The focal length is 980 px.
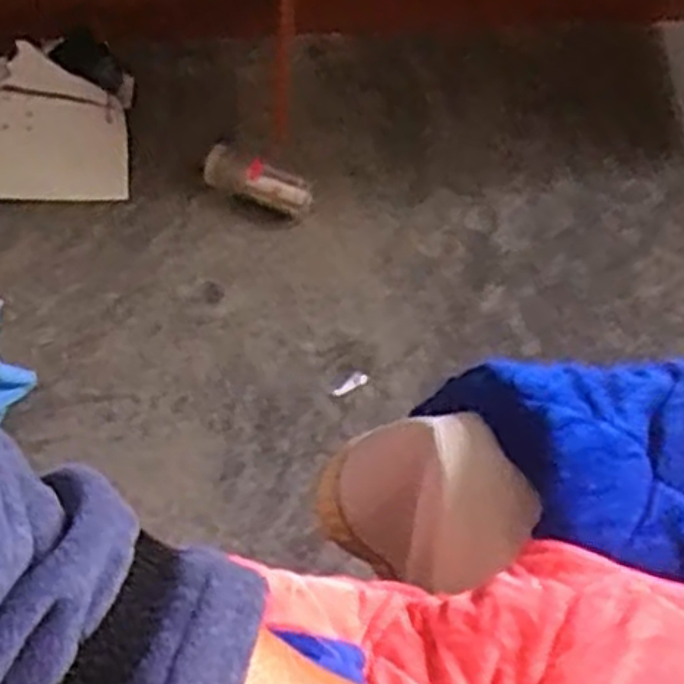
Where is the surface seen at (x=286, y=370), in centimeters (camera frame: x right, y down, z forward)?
(-6.5, 3.3, 113.9)

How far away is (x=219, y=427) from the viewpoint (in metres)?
1.095

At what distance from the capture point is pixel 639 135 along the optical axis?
4.585 ft

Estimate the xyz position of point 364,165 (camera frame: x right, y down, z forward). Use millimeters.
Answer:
(30, -242, 1334)

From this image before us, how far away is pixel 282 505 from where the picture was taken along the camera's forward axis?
41.69 inches

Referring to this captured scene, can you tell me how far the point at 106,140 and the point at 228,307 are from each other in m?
0.323

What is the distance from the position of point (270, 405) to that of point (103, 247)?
33.1 centimetres

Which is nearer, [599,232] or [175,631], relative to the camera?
[175,631]

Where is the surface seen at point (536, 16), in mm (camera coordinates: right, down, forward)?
(311, -523, 1572)

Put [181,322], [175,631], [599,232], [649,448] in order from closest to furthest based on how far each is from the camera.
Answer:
1. [175,631]
2. [649,448]
3. [181,322]
4. [599,232]

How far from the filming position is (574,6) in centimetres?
155.6

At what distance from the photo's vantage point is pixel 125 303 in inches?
46.82

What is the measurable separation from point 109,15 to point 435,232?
0.578 m

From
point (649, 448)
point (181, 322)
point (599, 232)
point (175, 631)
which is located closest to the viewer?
point (175, 631)

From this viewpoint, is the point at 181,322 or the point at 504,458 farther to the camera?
the point at 181,322

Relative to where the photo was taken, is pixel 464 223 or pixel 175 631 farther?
pixel 464 223

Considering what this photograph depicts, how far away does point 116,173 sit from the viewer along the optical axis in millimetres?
1294

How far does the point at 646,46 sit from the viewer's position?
1.515 m

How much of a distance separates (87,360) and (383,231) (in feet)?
1.371

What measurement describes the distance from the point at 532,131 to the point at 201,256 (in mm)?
520

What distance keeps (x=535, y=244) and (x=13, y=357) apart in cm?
67.0

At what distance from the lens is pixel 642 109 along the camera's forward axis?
1426 millimetres

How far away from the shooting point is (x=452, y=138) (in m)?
1.409
